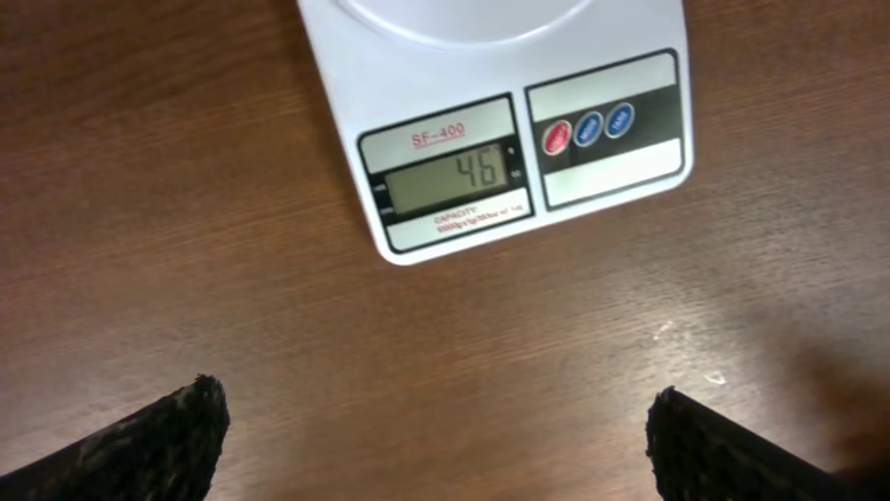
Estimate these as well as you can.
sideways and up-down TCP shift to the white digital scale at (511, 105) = right: 28 millimeters, then up: 44 millimeters
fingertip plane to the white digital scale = 128 millimeters
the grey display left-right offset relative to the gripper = right: 10 millimeters
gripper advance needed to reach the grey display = 122 millimeters
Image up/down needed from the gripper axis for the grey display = up
